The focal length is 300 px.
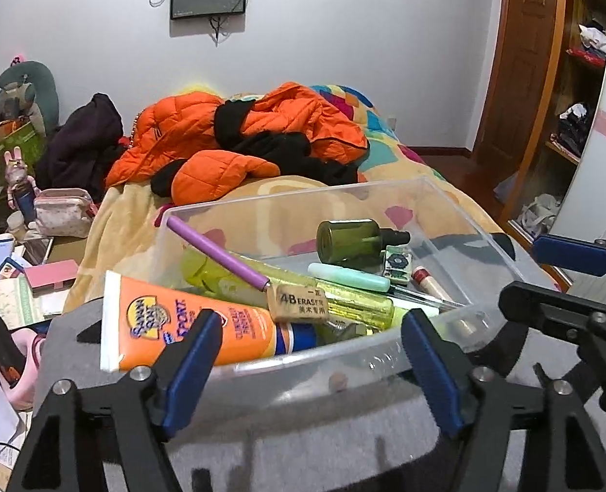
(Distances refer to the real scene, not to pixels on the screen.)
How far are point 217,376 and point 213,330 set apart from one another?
0.047 meters

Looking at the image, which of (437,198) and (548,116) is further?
(548,116)

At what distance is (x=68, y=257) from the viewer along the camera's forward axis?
0.622 metres

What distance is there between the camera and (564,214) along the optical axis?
991 mm

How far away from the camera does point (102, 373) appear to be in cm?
18.8

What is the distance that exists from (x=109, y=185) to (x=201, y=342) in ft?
2.490

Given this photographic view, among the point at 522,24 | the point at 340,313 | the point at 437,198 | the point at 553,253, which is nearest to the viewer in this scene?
the point at 553,253

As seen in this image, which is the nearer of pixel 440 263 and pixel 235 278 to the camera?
pixel 235 278

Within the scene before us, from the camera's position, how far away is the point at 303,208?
269 millimetres

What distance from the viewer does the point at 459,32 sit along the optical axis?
1.550 meters

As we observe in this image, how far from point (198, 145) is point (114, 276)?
59.4 cm

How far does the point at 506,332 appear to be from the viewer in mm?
225

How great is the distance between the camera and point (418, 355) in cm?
9.3

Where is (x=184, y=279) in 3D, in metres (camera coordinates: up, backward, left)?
(-0.028, -0.239, 0.100)

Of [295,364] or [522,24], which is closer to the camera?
[295,364]

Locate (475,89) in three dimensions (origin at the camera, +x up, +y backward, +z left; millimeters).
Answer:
(1286, -1908, -1415)

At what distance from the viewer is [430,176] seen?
2.358 ft

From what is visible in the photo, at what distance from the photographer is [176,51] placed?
4.152ft

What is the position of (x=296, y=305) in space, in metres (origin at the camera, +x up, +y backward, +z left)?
(-0.037, -0.185, 0.004)

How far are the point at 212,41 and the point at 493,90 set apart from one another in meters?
2.067

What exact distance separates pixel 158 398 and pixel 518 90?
97.06 inches

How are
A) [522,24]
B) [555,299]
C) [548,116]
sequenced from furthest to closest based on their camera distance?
1. [522,24]
2. [548,116]
3. [555,299]

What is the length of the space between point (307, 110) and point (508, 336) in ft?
2.181
